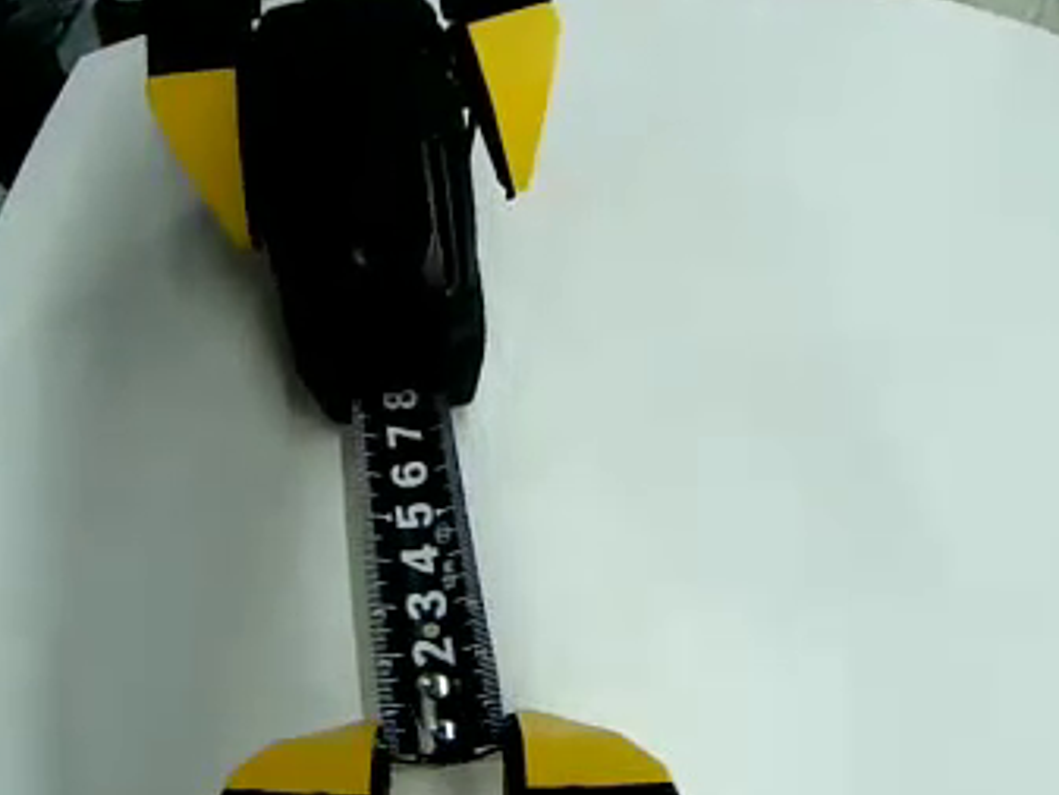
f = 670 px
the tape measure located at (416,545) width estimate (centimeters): 2.3
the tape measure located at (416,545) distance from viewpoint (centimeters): 13.7
